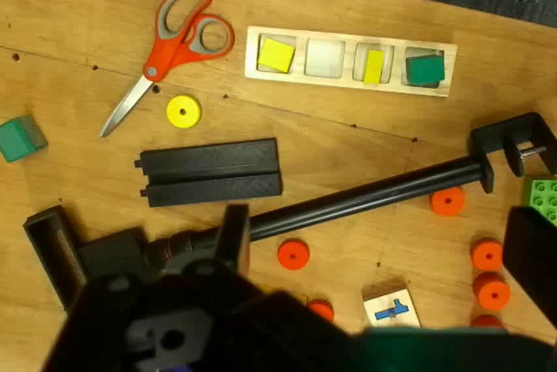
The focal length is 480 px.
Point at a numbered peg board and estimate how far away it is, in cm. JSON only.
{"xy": [305, 57], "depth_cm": 50.2}
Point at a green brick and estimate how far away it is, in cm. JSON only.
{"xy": [18, 138], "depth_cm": 52.0}
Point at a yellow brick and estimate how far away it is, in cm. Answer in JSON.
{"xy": [277, 52], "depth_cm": 49.7}
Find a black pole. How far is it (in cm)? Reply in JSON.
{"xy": [460, 171], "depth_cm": 48.7}
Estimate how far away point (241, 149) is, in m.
0.53
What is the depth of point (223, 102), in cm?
52.7
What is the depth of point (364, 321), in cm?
58.0
